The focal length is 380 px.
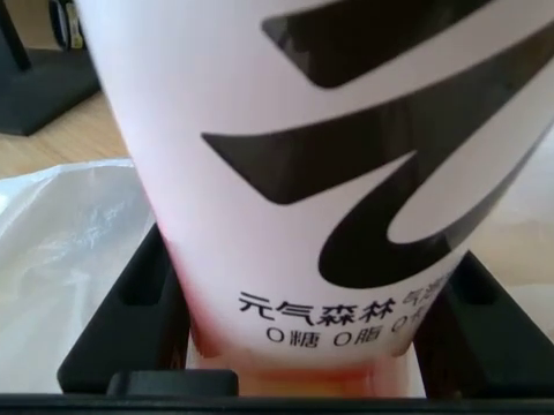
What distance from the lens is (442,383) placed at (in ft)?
0.267

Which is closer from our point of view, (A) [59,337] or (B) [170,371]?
(B) [170,371]

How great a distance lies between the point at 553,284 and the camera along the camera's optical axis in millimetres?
184

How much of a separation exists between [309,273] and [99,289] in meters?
0.165

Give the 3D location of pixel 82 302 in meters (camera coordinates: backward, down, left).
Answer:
(-0.185, 0.048, 0.097)

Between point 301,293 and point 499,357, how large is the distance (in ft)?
0.132

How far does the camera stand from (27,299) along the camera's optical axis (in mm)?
187

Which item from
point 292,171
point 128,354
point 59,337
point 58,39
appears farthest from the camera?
point 58,39

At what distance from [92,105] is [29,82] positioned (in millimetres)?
77

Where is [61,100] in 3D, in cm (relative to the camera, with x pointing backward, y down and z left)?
(-34.0, -9.8, 19.8)

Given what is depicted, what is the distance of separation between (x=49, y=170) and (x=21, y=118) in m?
0.091

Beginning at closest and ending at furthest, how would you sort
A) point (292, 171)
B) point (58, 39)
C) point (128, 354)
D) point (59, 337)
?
point (292, 171) < point (128, 354) < point (59, 337) < point (58, 39)

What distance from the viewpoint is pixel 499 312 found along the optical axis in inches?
3.15

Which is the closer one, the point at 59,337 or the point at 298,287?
the point at 298,287

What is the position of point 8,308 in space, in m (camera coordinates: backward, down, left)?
(-0.182, 0.050, 0.133)

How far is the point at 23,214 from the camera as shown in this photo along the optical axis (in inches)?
8.70

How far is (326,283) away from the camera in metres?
0.061

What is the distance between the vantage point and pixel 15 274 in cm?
19.7

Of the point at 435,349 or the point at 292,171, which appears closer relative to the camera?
the point at 292,171

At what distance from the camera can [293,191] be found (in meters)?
0.049

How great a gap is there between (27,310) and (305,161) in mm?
194

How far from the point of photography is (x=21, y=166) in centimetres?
27.5
